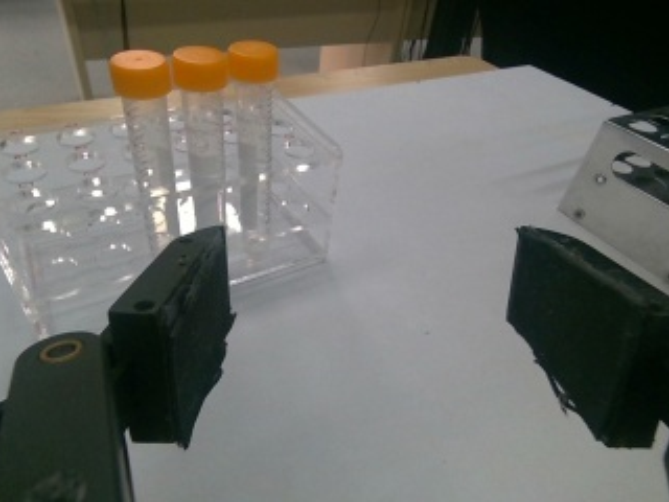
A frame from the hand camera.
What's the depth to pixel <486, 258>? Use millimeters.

294mm

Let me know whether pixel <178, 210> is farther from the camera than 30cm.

no

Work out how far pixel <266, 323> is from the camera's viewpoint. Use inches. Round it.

9in

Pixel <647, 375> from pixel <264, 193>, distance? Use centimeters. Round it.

18cm

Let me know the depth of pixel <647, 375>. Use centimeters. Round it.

7cm

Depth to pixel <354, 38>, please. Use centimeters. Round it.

168cm

